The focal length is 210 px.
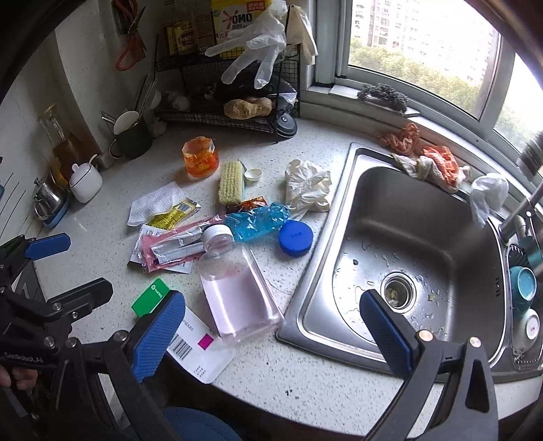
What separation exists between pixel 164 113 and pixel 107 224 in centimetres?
33.7

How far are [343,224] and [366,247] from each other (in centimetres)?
23.0

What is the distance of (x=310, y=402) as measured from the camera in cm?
16.2

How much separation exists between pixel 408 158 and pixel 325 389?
1.471 ft

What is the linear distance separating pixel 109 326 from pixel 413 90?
0.79 metres

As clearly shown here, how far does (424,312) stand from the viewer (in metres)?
0.37

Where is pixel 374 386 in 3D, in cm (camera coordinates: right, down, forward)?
(11.4, 17.5, 16.3)

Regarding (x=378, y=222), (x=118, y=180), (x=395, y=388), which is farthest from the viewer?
(x=378, y=222)

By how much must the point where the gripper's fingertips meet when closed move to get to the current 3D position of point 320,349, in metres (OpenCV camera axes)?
(0.050, 0.090, 0.062)

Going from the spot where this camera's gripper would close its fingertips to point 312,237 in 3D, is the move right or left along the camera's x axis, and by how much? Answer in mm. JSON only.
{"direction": "right", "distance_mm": 47}

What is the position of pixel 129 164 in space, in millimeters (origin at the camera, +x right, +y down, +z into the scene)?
(-358, -164, 408)

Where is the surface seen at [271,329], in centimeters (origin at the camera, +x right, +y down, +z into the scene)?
(-0.1, 11.0, 21.2)

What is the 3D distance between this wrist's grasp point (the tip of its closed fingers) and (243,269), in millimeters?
130

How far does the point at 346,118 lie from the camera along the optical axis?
0.42 metres

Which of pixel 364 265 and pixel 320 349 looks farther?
pixel 364 265

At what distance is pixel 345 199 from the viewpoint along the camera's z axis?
0.32 meters

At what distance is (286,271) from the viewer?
25.0 centimetres

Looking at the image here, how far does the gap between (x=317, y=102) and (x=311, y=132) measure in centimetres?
9.1

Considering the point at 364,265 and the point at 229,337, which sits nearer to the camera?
the point at 229,337

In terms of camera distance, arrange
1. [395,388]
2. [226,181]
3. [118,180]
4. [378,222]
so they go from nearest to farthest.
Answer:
[395,388], [226,181], [118,180], [378,222]

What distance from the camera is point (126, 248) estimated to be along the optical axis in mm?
276

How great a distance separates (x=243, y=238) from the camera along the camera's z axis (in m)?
0.26

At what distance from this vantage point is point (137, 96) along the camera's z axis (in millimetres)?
377

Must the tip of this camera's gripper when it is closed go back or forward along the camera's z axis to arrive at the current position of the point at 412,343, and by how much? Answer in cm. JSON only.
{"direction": "back", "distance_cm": 7.2}

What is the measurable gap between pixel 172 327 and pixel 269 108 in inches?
15.33

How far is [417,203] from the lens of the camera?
38.8 cm

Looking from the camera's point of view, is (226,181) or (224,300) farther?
(226,181)
